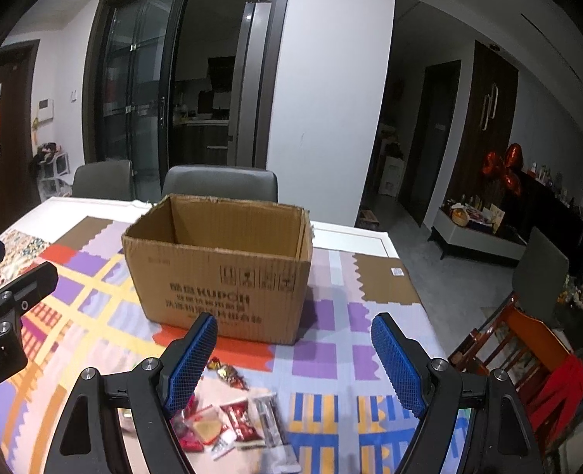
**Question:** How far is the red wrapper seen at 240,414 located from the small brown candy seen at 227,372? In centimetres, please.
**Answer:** 6.2 centimetres

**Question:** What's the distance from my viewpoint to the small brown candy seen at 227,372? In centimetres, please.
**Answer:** 25.7 centimetres

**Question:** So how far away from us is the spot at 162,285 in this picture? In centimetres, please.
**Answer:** 26.7 centimetres

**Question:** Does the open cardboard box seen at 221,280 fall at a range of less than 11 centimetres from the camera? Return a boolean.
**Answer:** False

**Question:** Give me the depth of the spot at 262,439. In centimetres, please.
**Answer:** 19.6 centimetres

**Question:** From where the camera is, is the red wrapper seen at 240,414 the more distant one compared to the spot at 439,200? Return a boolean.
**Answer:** False

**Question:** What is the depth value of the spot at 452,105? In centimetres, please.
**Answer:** 189.0 centimetres

